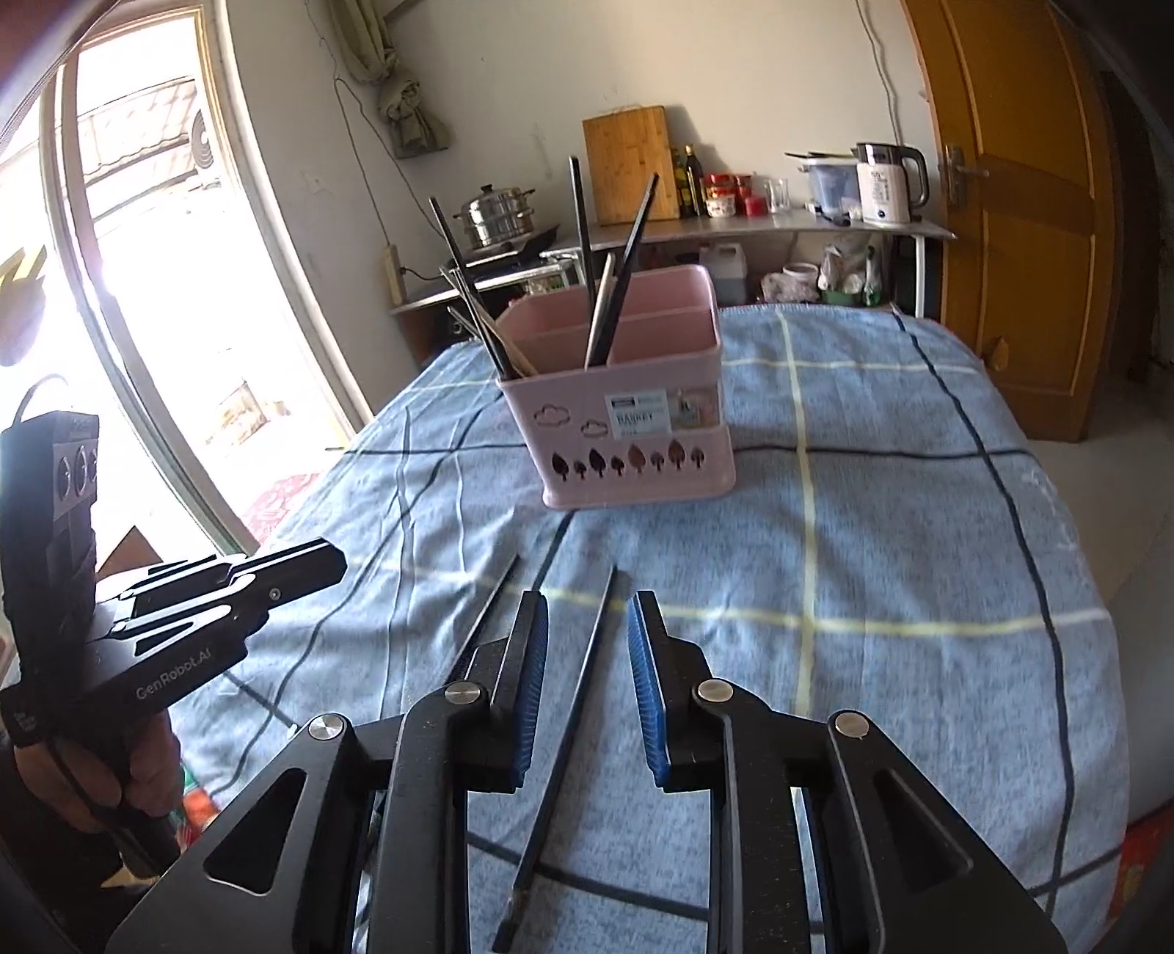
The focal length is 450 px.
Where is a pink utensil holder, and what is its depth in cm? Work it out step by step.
Location: (630, 409)
Opposite edges: (508, 403), (720, 378)
Size in pixels = √((720 − 508)² + (403 − 378)²) = 213 px
Actual size ≈ 13.8 cm
Distance from the camera = focal length × actual size ÷ size in pixels = 450 × 13.8 ÷ 213 = 29.2 cm
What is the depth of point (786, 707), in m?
0.186
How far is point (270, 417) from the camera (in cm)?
334.6
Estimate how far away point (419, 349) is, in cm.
164.5
